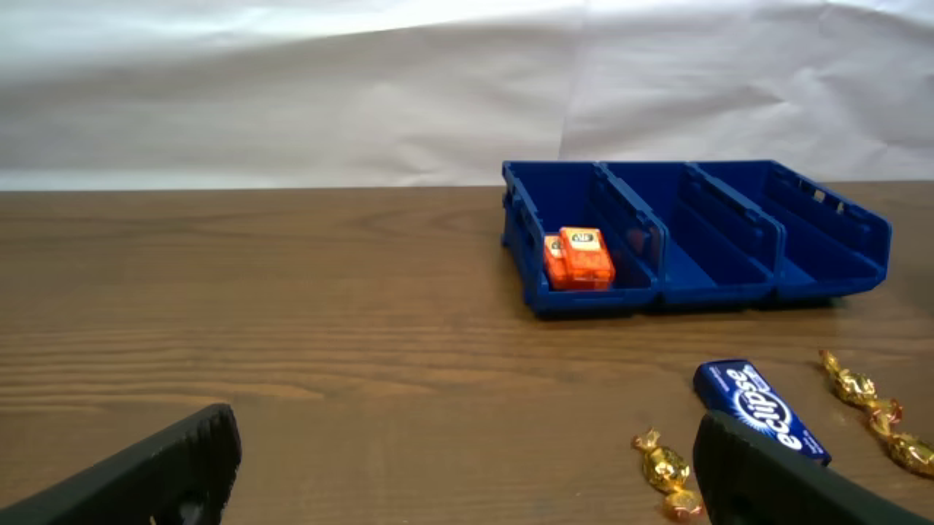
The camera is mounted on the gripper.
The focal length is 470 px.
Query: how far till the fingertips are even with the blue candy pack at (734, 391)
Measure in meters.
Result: The fingertips would draw even with the blue candy pack at (734, 391) after a forward move of 0.172 m.
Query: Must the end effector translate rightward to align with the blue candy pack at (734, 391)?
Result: Yes
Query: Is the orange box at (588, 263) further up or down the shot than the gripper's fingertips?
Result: The orange box at (588, 263) is further up in the shot.
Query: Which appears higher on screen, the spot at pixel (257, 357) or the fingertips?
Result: In the image, the spot at pixel (257, 357) appears higher than the fingertips.
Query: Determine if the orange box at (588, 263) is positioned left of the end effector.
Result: No
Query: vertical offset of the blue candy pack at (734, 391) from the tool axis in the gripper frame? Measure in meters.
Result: The gripper's vertical error to the blue candy pack at (734, 391), expressed in its own frame, is 0.132 m down.
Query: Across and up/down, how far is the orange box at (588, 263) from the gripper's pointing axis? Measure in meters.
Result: Aligning the claw with the orange box at (588, 263) in the gripper frame takes 0.089 m right and 0.098 m down.
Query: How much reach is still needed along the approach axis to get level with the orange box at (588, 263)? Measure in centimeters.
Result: Along the tool axis, the orange box at (588, 263) sits beyond the tool tip by 28.0 cm.
